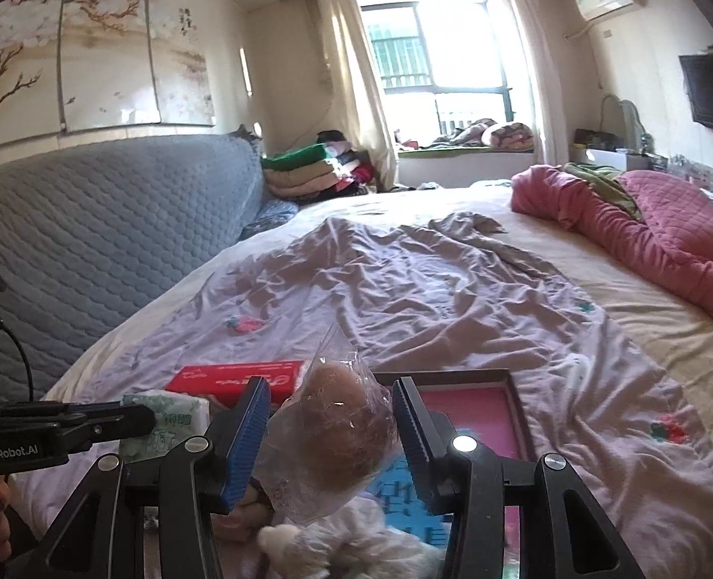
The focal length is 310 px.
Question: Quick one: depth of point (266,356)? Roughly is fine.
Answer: 49 cm

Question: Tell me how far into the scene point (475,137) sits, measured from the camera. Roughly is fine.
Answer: 277 cm

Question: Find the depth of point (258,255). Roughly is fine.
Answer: 84 cm

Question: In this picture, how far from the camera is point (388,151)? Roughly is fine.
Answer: 247 cm

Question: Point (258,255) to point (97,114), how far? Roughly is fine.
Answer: 96 cm

